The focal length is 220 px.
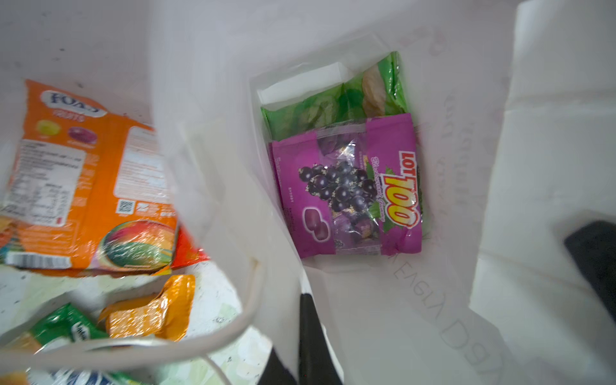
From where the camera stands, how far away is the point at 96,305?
210 millimetres

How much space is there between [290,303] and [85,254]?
0.201m

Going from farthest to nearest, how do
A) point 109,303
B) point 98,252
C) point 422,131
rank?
point 109,303
point 98,252
point 422,131

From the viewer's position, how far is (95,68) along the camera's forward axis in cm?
21.3

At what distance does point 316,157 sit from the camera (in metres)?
0.180

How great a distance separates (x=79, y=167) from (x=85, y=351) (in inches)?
6.01

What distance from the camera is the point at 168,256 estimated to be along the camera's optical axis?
0.730 feet

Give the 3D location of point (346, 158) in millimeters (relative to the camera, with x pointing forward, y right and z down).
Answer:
(175, 38, -21)

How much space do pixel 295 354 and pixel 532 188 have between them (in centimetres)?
12.1

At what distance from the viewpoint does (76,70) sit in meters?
0.205

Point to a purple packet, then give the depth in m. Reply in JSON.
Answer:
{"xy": [346, 190], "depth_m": 0.176}

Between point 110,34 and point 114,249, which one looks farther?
point 110,34

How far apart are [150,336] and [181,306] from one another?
0.034 meters

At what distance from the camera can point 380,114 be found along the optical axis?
0.571 feet

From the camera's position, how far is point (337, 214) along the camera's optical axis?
7.06 inches

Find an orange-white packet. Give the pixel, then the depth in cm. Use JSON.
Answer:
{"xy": [83, 180], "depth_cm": 17.9}

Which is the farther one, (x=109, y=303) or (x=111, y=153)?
(x=109, y=303)

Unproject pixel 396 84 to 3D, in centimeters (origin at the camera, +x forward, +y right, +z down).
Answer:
(16.5, 7.3, -7.2)

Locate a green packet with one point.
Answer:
[336,106]

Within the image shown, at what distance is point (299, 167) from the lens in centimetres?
18.3
